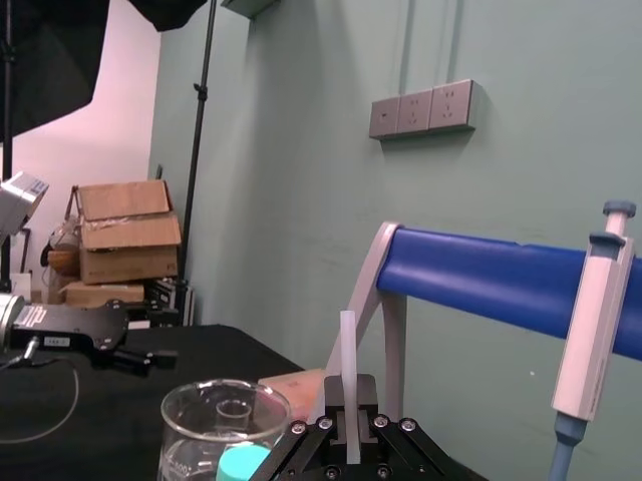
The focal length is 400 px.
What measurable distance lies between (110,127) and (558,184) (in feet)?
8.568

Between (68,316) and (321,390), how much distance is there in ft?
0.884

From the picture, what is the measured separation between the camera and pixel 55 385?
0.523 meters

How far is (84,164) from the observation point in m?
2.420

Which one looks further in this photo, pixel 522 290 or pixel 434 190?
pixel 434 190

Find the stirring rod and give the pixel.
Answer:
(346, 372)

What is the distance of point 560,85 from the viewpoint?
2.184 feet

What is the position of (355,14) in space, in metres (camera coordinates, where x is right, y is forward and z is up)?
(0.084, 1.086, 0.645)

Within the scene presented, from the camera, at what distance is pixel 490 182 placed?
29.69 inches

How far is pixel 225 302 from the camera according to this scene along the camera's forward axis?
5.234 ft

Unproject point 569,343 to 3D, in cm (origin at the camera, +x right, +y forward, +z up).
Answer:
(15.5, 24.9, -6.1)

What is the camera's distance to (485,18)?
0.781 m

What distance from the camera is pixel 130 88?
2530 mm

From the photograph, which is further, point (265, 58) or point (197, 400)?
point (265, 58)

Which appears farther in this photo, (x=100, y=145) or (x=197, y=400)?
(x=100, y=145)

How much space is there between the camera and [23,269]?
2282mm

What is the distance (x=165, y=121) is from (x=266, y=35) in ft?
3.988

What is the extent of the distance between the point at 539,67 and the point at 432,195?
0.985 ft
